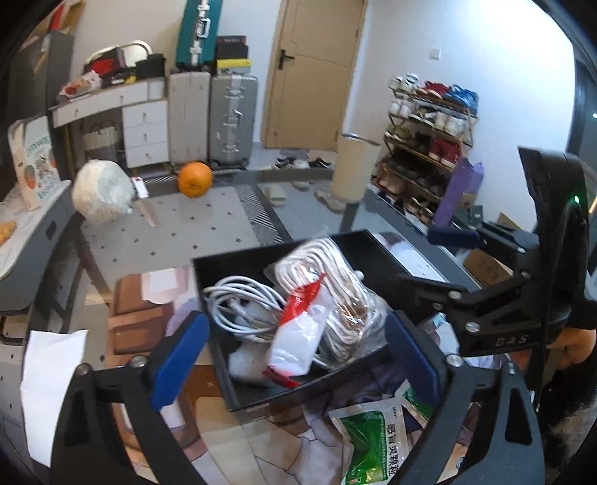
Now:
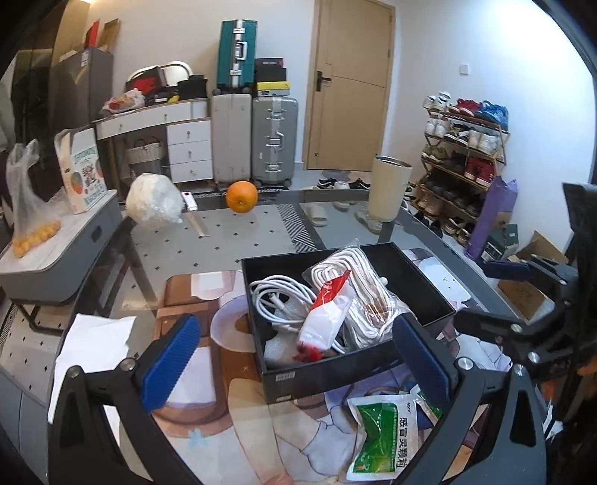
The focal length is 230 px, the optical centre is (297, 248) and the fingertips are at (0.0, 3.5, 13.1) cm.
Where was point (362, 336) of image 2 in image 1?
[340, 343]
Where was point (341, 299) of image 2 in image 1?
[316, 309]
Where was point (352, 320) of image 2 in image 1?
[327, 326]
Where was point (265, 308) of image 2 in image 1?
[225, 316]
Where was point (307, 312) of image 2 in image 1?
[275, 321]
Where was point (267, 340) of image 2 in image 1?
[230, 352]
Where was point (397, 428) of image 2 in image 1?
[386, 436]
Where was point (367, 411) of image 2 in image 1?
[351, 423]
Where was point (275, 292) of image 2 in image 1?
[235, 297]
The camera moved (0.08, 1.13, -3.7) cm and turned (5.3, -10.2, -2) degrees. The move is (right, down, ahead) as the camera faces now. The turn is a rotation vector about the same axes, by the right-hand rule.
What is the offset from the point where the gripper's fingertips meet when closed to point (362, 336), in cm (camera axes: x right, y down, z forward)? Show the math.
In image 1: (340, 343)
Lens distortion: small
Without the rotation = (340, 343) rotated by (-5.3, 10.2, 2) degrees = (383, 377)
Parallax in y = 377 - 336 = 41 px
Pixels from centre = 377 - 248 = 129 px
Depth = (focal length * move down - pixels from centre * move ahead) / parallax = (230 * 1.13 - 129 * (-3.7)) / 41 = (259.9 - (-477.3)) / 41 = 737.2 / 41 = 18.0 cm
Right of the camera: about 5.6 cm
Down from the camera: about 7.6 cm
From the fingertips = (right, down, depth) - fingertips = (5.6, 7.6, 18.0) - (0.0, 3.5, 13.1) = (5.6, 4.1, 4.9) cm
Is that point where the fingertips would close? no
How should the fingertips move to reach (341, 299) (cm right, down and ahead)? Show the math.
In image 1: (316, 309)
Lens distortion: small
Without the rotation = (316, 309) rotated by (-5.3, 10.2, 2) degrees = (357, 336)
Parallax in y = 336 - 299 = 37 px
Pixels from centre = 336 - 248 = 88 px
Depth = (focal length * move down - pixels from centre * move ahead) / parallax = (230 * 1.13 - 88 * (-3.7)) / 37 = (259.9 - (-325.6)) / 37 = 585.5 / 37 = 15.8 cm
Right of the camera = (x - centre x) * depth / focal length = (341 - 297) * 15.8 / 230 = 3.0 cm
Down from the camera = (y - centre y) * depth / focal length = (299 - 248) * 15.8 / 230 = 3.5 cm
From the fingertips = (right, down, depth) - fingertips = (3.0, 3.5, 15.8) - (0.0, 3.5, 13.1) = (3.0, 0.0, 2.7) cm
Is that point where the fingertips would close? no
